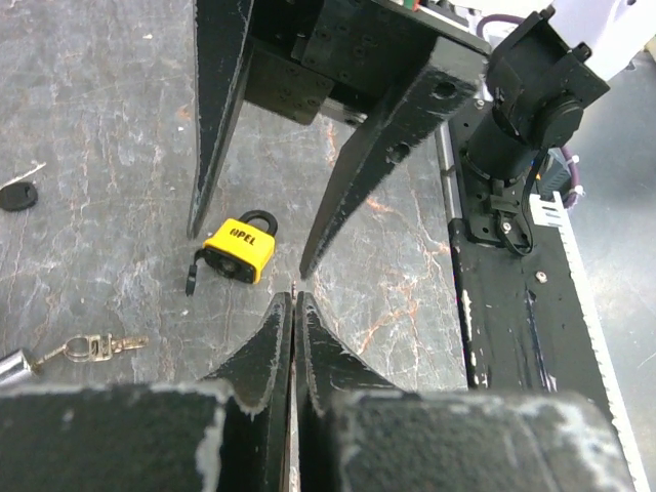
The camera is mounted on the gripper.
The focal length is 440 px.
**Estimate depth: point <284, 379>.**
Roughly 8.2 cm from the viewpoint.

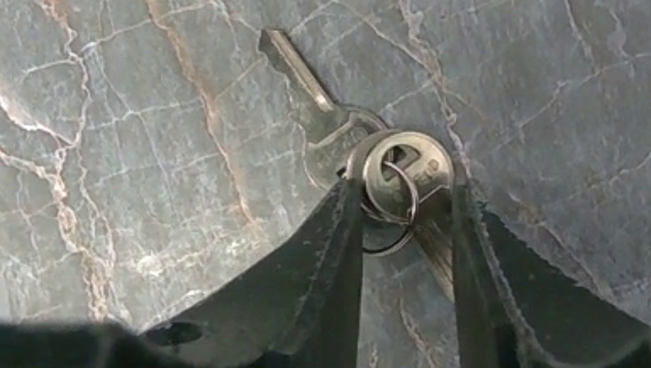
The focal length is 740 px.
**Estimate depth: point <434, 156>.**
Roughly 15.2 cm from the viewpoint.

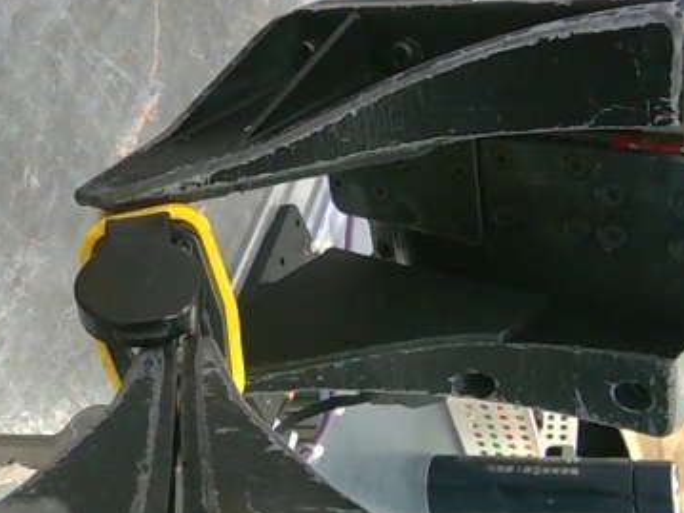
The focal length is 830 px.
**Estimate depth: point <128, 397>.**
Roughly 10.7 cm from the viewpoint.

